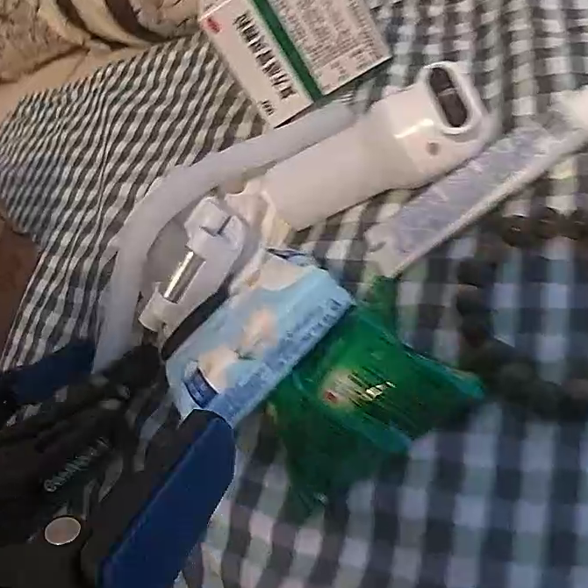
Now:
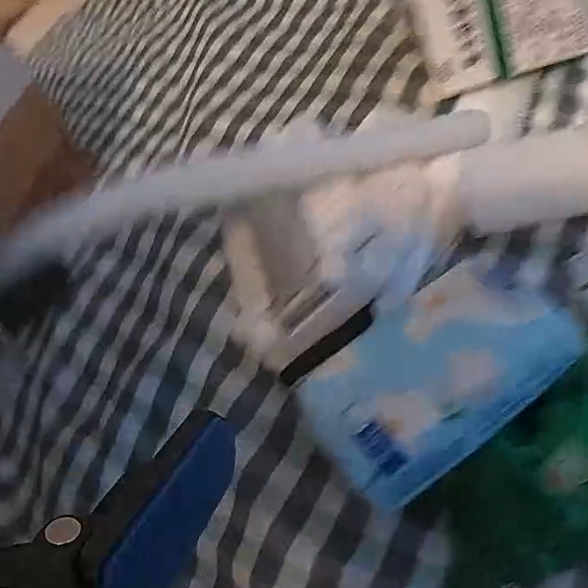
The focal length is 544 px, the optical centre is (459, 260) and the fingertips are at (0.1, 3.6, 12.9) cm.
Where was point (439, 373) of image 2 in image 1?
[238, 328]
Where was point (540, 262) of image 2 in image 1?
[346, 239]
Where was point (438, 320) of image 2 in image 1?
[247, 293]
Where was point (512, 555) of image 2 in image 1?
[320, 471]
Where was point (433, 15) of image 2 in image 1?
[240, 66]
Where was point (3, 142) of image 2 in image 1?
out of view
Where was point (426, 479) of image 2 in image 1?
[238, 410]
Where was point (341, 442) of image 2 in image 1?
[179, 389]
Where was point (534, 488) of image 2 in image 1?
[321, 411]
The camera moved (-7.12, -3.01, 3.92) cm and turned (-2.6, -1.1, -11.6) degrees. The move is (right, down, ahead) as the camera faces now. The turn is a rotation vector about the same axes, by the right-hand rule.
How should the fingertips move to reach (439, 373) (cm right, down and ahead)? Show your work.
In image 1: (238, 328)
Lens distortion: too large to triangulate
Depth ≈ 14.3 cm
Right of the camera = (x - centre x) * depth / focal length = (439 - 459) * 14.3 / 544 = -0.5 cm
Down from the camera = (y - centre y) * depth / focal length = (373 - 260) * 14.3 / 544 = 3.0 cm
From the fingertips = (right, down, depth) - fingertips = (-0.5, 3.0, 14.3) - (0.1, 3.6, 12.9) = (-0.6, -0.6, 1.4) cm
Is that point where the fingertips would close? maybe
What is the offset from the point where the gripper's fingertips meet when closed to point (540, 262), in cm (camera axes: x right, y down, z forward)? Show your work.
In image 1: (346, 239)
Lens distortion: small
Without the rotation = (346, 239) rotated by (2.6, 1.1, 11.6) degrees = (365, 193)
Disparity in x = 365 - 540 = -175 px
Pixels from centre = 365 - 459 = -94 px
Depth = (focal length * move right - pixels from centre * move ahead) / disparity = (544 * (-7.12) - (-94) * 3.92) / (-175) = (-3873.28 - (-368.48)) / (-175) = -3504.8 / (-175) = 20.0 cm
Right of the camera = (x - centre x) * depth / focal length = (540 - 459) * 20.0 / 544 = 3.0 cm
Down from the camera = (y - centre y) * depth / focal length = (262 - 260) * 20.0 / 544 = 0.1 cm
From the fingertips = (right, down, depth) - fingertips = (3.0, 0.1, 20.0) - (0.1, 3.6, 12.9) = (2.9, -3.5, 7.1) cm
Is that point where the fingertips would close? no
